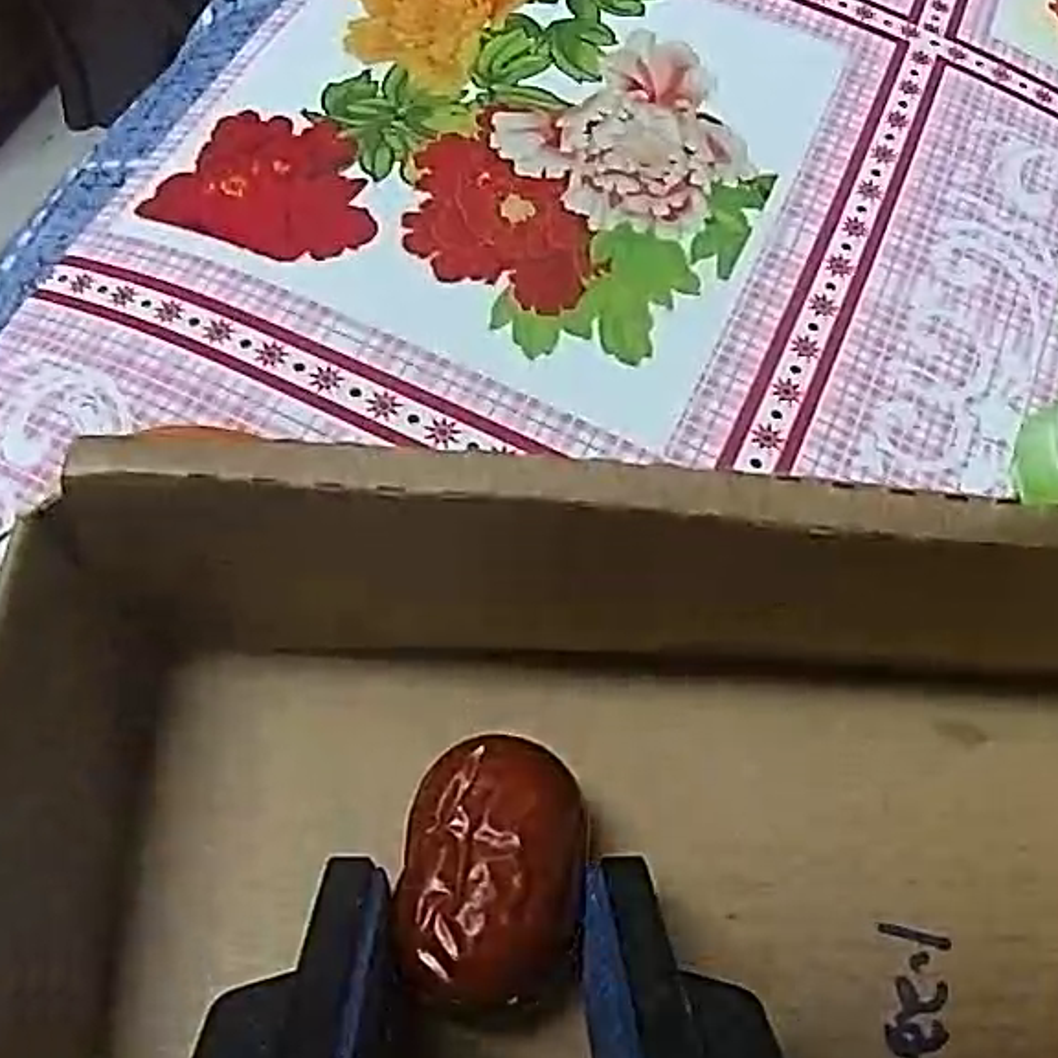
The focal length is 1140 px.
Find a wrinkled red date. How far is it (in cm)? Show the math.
Pixel: (489, 899)
Edges: (470, 1019), (514, 736)
Size in pixels = √((514 - 470)² + (1019 - 736)²) = 286 px
Actual size ≈ 3.1 cm
Depth = focal length × actual size / size in pixels = 1140 × 3.1 / 286 = 12.4 cm
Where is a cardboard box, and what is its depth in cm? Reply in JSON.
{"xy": [724, 546], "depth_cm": 11.5}
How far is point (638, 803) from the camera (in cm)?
13.4
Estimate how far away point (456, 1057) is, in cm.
12.1
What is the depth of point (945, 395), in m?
0.164
